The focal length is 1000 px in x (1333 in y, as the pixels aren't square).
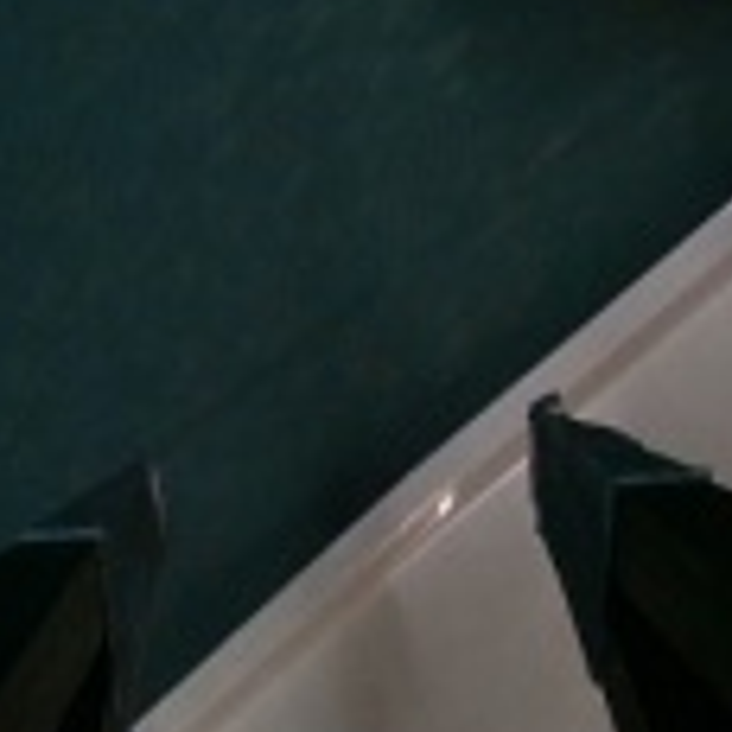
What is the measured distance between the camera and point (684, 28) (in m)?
0.234

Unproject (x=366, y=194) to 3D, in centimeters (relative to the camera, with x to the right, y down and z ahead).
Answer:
(0.0, -3.0, 23.2)

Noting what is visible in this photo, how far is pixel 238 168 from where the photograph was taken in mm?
231

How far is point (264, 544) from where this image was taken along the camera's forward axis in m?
0.234

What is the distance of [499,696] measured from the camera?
232 mm

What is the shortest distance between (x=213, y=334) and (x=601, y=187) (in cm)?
9.4

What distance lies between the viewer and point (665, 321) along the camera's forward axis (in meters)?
0.232

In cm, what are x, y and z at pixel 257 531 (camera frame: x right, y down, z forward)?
(-2.5, 2.9, 23.4)

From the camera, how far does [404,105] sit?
23.2 cm

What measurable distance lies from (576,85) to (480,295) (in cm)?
4.3

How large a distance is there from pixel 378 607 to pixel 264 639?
0.088 ft

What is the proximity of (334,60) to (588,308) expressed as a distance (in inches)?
2.90

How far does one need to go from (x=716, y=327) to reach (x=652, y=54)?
0.165 feet

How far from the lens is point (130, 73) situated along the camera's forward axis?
0.750 feet

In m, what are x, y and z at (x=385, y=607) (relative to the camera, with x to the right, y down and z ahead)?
(0.004, 0.041, 0.230)

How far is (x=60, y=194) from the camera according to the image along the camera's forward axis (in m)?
0.229

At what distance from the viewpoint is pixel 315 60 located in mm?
230

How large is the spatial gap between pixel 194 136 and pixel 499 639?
0.112m
